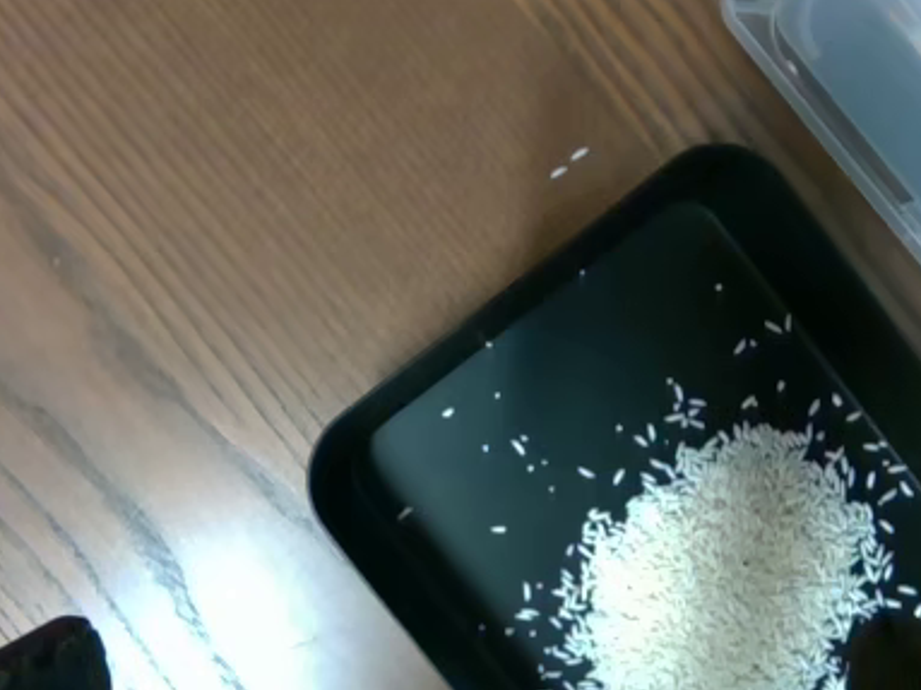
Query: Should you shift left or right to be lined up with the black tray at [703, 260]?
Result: right
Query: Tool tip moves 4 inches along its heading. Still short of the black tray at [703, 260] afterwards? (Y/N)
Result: Y
